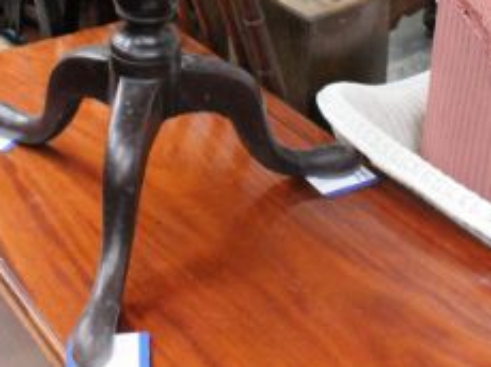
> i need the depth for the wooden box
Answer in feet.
9.9
